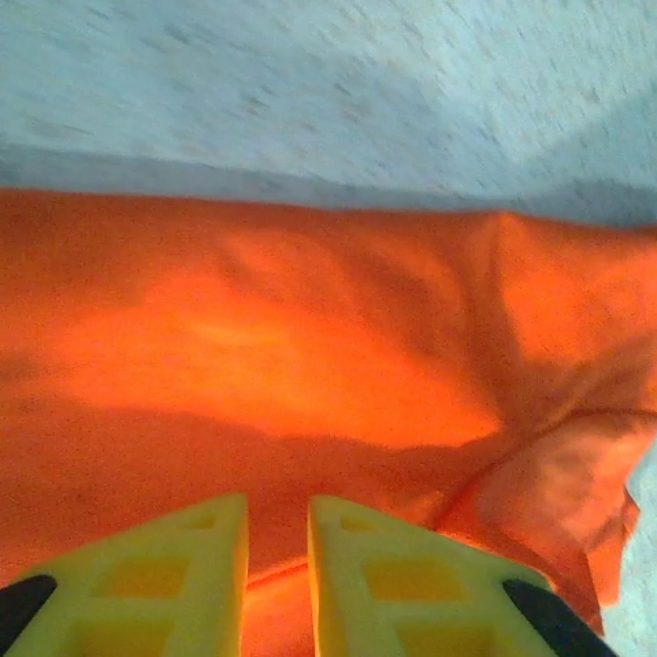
forward reach from fingertips to the orange t-shirt at (242,342): 7.9 cm.
required lateral move for the orange t-shirt at (242,342): Left.
